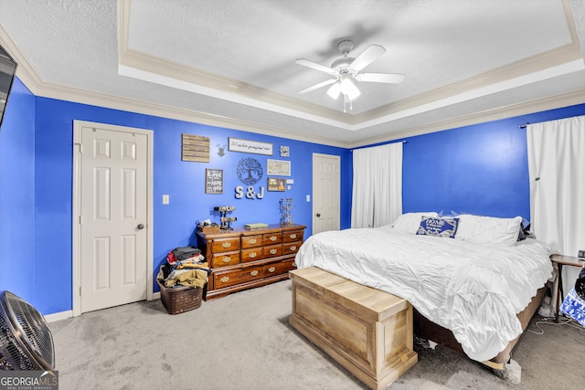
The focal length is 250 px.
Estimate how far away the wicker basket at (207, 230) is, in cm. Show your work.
Opposite edges: (198, 230), (220, 228)
True size: about 29.0 cm
Apparent size = sqrt((220 - 198)^2 + (230 - 228)^2) = 22 px
Depth = focal length * true size / apparent size = 250 * 29.0 / 22 = 329.5 cm
